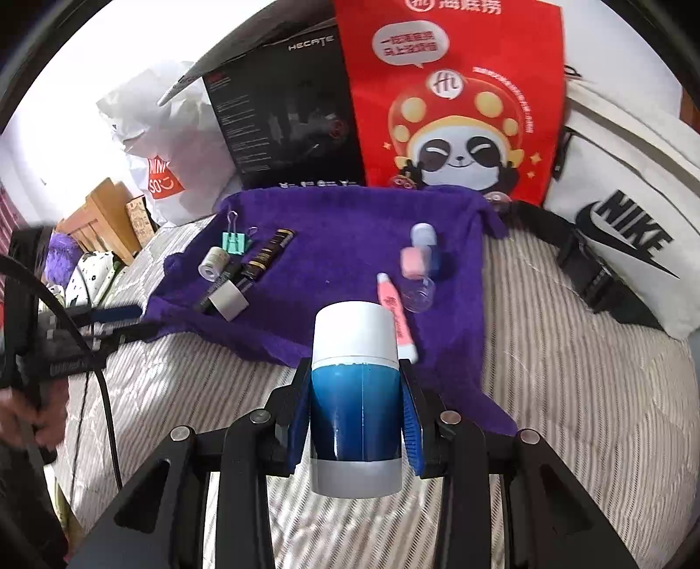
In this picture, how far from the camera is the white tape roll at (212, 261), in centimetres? About 27.3 centimetres.
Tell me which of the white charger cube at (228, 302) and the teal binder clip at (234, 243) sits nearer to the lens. That would be the white charger cube.
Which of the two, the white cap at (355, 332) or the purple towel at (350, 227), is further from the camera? The purple towel is deeper.
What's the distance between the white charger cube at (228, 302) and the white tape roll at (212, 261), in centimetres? ~7.4 centimetres
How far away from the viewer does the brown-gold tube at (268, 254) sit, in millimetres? 285 millimetres, roughly.
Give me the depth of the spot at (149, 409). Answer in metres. Looks like 0.200 metres.
